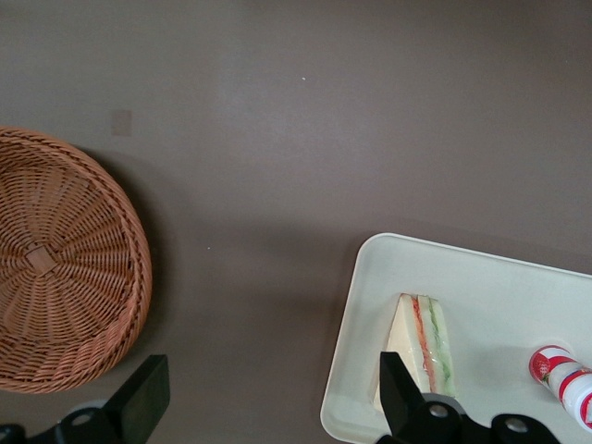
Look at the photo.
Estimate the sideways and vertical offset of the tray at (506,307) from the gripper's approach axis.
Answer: Aligning the claw with the tray at (506,307) in the gripper frame takes 0.256 m to the right and 0.082 m down.
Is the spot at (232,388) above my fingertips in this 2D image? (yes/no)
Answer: No.
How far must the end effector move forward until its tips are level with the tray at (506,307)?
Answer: 0.240 m along the approach axis.
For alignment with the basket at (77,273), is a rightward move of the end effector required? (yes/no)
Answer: no
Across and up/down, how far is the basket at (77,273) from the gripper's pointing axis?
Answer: Move the gripper 0.250 m to the left and 0.046 m down.
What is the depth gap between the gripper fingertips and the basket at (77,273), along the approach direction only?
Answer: The basket at (77,273) is 0.259 m ahead.
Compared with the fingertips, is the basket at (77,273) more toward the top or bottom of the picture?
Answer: The basket at (77,273) is closer to the top edge than the fingertips.
